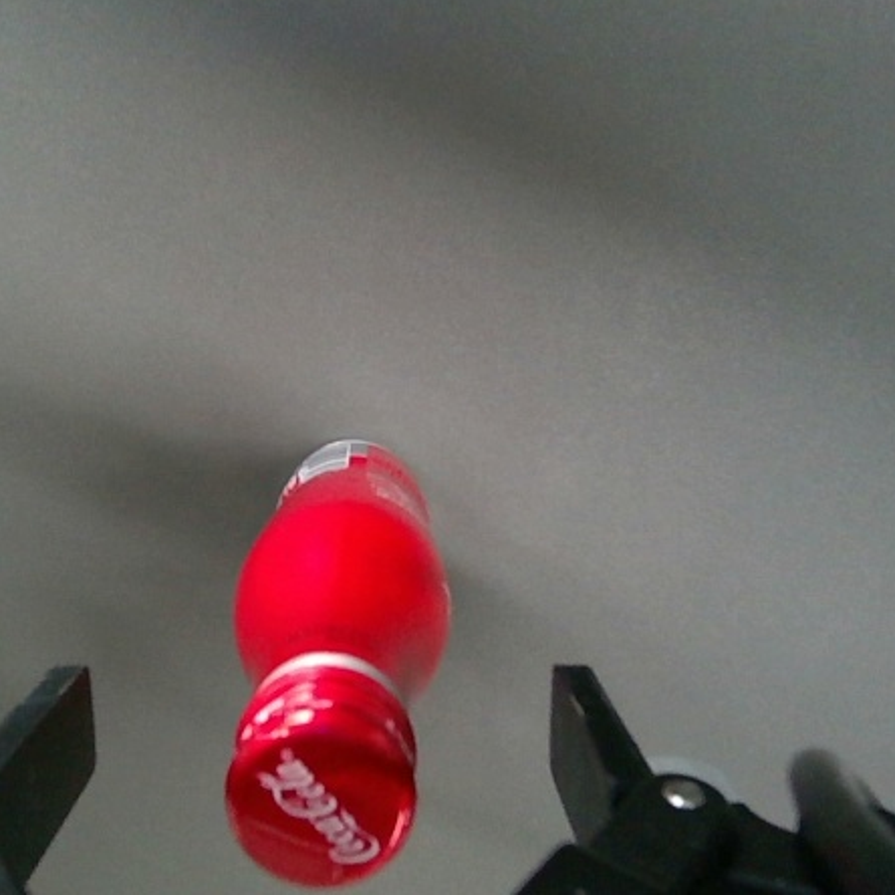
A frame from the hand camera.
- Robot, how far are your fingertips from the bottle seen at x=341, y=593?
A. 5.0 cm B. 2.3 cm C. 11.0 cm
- B
